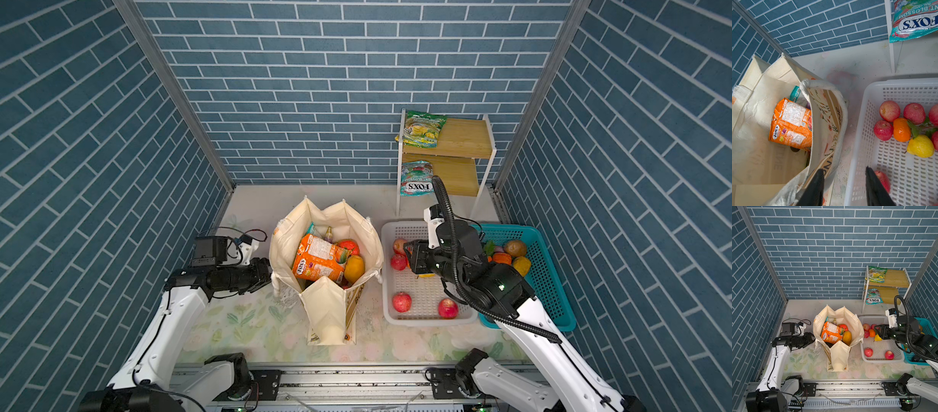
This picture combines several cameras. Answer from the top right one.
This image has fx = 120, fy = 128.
(1) vertical gripper-frame offset to the white basket at pixel (x=925, y=83)? Answer in cm. Just the number. Count down as positive.
Solution: -0.8
(2) From the fingertips, how far forward (along the gripper axis) is the white basket at pixel (x=925, y=83)? Answer in cm. Just the number.
Solution: 22.7
(3) Relative to my fingertips, how far to the side is the white basket at pixel (x=925, y=83)? Answer in cm. Just the number. Count right as positive.
Solution: +21.3
